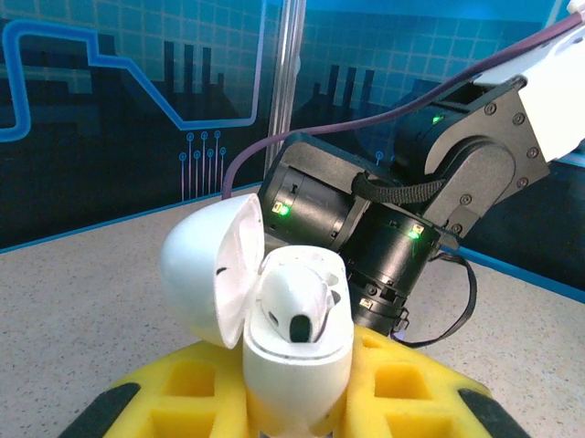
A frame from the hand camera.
Prompt: Does point column 442, row 42 sit beyond the 360 millimeters mark from the camera? (yes/no)
Response: yes

Prompt: Camera-to-point column 487, row 177 range? Tell me briefly.
Response: 189 millimeters, roughly.

Prompt: If I drew a straight line from point column 496, row 254 to the open case at pixel column 297, row 360, how long would it be? Tell me briefly.
Response: About 758 millimeters, straight-line.

Prompt: Now find how far point column 476, row 140 is from point column 310, row 107. Tell me briefly.
Response: Estimated: 710 millimeters.

Prompt: Say how much deeper point column 392, row 61 sits than the open case at pixel column 297, row 360. Answer in a sentence.
Response: That's about 665 millimeters.

Prompt: Who's farther from the camera here, point column 476, row 140 or point column 476, row 20? Answer in a sentence.
Response: Point column 476, row 20 is further away.

Prompt: What is the distance between the camera and point column 496, row 254? Answer in a sentence.
Response: Point column 496, row 254 sits about 697 millimeters away.

